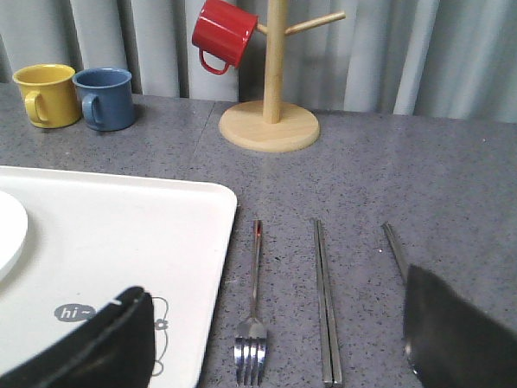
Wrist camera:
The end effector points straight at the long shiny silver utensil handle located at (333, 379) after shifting 3.9 cm right and 16.5 cm down.
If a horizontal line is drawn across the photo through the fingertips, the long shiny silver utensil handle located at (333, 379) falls below it.
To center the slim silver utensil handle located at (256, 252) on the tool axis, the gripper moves 2.2 cm left and 12.5 cm down.
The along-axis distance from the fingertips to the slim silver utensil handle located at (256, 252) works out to 27.2 cm.
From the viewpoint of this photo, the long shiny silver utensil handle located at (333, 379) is 31.5 cm away.
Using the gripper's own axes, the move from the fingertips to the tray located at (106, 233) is 17.1 cm left, 11.2 cm down and 28.5 cm forward.
